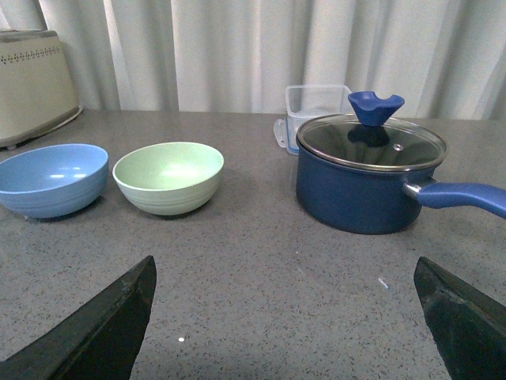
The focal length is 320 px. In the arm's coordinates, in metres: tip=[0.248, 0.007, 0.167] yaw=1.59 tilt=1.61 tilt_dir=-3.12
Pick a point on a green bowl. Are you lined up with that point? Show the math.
Green bowl: pixel (168, 175)
Going straight down, the gripper lands: below the image
Error right in the image ≈ -0.135 m
Error up in the image ≈ 0.331 m
Image right, in the arm's axes = (cos(yaw), sin(yaw)) = (cos(1.59), sin(1.59)) = (-0.019, 1.000)
Image up, in the arm's axes = (-sin(yaw), cos(yaw)) = (-1.000, -0.019)
Move = error right × image right + error up × image up = -0.135 × (-0.019, 1.000) + 0.331 × (-1.000, -0.019) = (-0.328, -0.141) m
Goal = tip + move = (0.248, 0.007) + (-0.328, -0.141) = (-0.080, -0.134) m
Distance to move = √((-0.328)² + (-0.141)²) = 0.357 m
Lined up (within 0.02 m)? 0.357 ≥ 0.02, so no
